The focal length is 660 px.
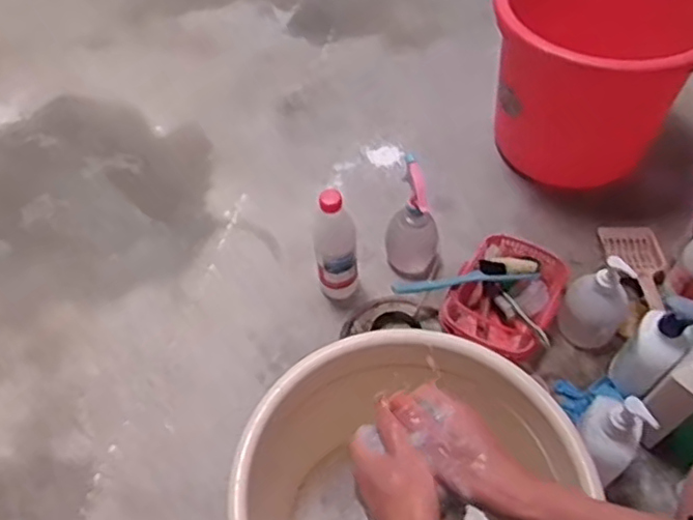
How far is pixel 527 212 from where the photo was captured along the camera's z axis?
46.85 inches

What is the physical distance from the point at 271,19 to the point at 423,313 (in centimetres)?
84.1

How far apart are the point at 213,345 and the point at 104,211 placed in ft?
1.19

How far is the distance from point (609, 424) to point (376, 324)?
1.151 feet

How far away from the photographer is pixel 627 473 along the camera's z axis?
909mm

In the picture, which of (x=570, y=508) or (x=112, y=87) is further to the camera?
(x=112, y=87)

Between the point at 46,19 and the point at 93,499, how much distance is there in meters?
1.16

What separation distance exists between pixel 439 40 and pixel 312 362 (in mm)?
1082

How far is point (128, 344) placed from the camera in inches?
40.11

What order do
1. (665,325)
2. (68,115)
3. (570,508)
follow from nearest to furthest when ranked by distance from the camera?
(570,508)
(665,325)
(68,115)

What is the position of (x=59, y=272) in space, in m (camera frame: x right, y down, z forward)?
(-0.486, 0.022, 1.084)

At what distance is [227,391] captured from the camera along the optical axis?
969 millimetres

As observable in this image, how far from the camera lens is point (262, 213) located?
1.16 m

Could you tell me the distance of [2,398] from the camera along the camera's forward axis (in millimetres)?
966

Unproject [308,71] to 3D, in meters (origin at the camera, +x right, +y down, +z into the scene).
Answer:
(-0.082, -0.399, 1.388)

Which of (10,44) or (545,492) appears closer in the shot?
(545,492)

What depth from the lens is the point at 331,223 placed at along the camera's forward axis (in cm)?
93.1

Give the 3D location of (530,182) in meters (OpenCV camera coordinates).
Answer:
(0.333, -0.140, 1.212)

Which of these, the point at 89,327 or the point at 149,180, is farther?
the point at 149,180

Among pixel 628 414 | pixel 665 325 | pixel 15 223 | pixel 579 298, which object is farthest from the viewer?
pixel 15 223

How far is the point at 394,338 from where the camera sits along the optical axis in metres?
0.69

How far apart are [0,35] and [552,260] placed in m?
1.32

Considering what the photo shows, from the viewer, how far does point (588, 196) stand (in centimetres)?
115.7
